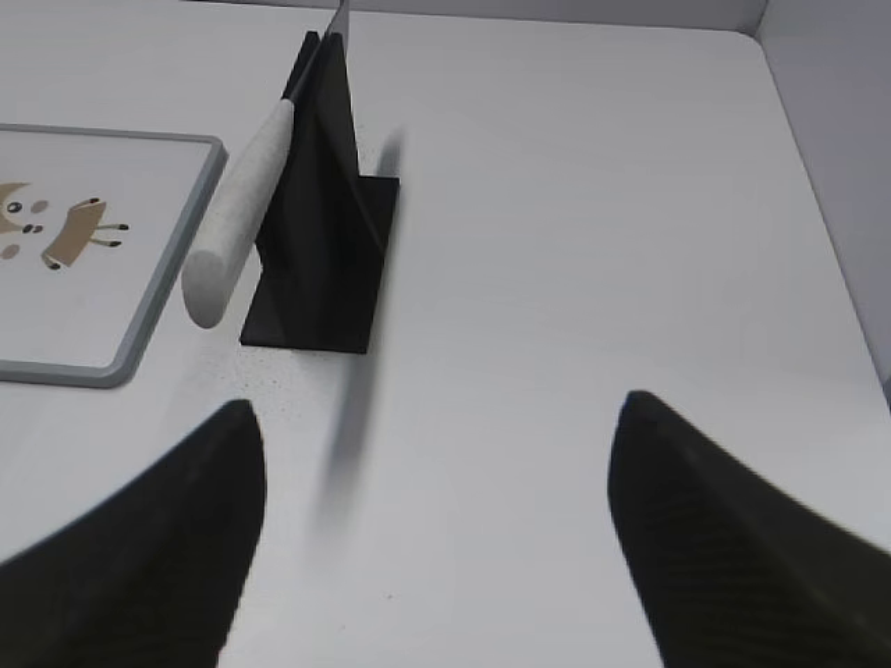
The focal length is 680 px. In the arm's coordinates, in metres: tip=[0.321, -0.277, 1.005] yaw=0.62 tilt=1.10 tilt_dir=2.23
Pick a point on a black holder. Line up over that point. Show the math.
Black holder: at (327, 223)
Where the gripper would land: below the image
Gap right in the image ≈ -0.076 m
Gap up in the image ≈ 0.239 m
Image right, in the arm's axes = (cos(yaw), sin(yaw)) = (cos(0.62), sin(0.62)) = (0.814, 0.581)
Image up, in the arm's axes = (-sin(yaw), cos(yaw)) = (-0.581, 0.814)
Move = gap right × image right + gap up × image up = -0.076 × (0.814, 0.581) + 0.239 × (-0.581, 0.814) = (-0.201, 0.150) m
Goal = tip + move = (0.321, -0.277) + (-0.201, 0.150) = (0.120, -0.127) m
Length of the move = √((-0.201)² + 0.150²) = 0.251 m
Lined up before moving (within 0.02 m)? 0.251 ≥ 0.02, so no
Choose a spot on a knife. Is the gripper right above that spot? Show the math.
Knife: at (244, 209)
Where the gripper would land: below the image
Gap right in the image ≈ -0.086 m
Gap up in the image ≈ 0.156 m
Image right, in the arm's axes = (cos(yaw), sin(yaw)) = (cos(0.62), sin(0.62)) = (0.814, 0.581)
Image up, in the arm's axes = (-sin(yaw), cos(yaw)) = (-0.581, 0.814)
Move = gap right × image right + gap up × image up = -0.086 × (0.814, 0.581) + 0.156 × (-0.581, 0.814) = (-0.161, 0.077) m
Goal = tip + move = (0.321, -0.277) + (-0.161, 0.077) = (0.160, -0.200) m
Length of the move = √((-0.161)² + 0.077²) = 0.178 m
Lined up (within 0.02 m)? 0.178 ≥ 0.02, so no
